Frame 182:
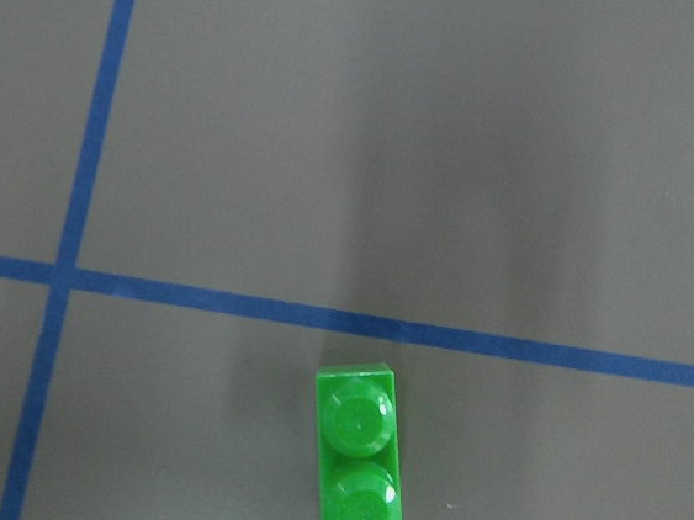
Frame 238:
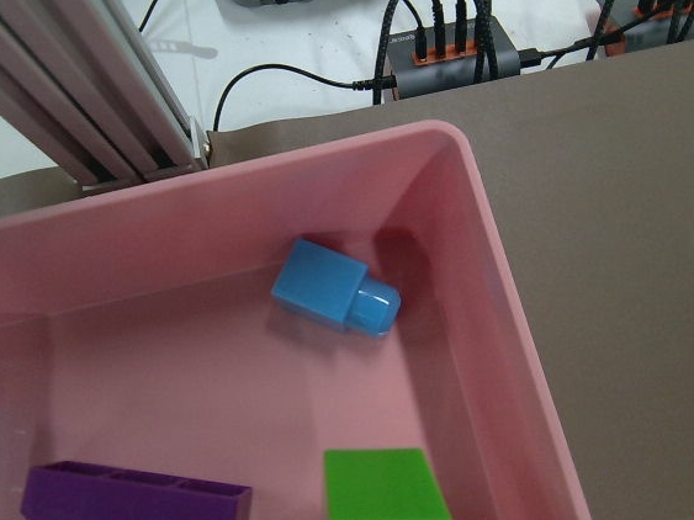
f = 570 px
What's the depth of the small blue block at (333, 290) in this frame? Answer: Around 10.6 inches.
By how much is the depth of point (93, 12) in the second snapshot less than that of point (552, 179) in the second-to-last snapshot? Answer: 3.3 inches.
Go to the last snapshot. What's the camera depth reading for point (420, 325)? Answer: Around 11.6 inches.
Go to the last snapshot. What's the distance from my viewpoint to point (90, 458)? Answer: Around 11.2 inches.
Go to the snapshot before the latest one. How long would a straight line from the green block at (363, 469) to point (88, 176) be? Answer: Around 7.3 inches.
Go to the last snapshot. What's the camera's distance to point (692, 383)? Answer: Around 11.2 inches.
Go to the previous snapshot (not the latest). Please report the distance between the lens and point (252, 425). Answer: Around 10.4 inches.
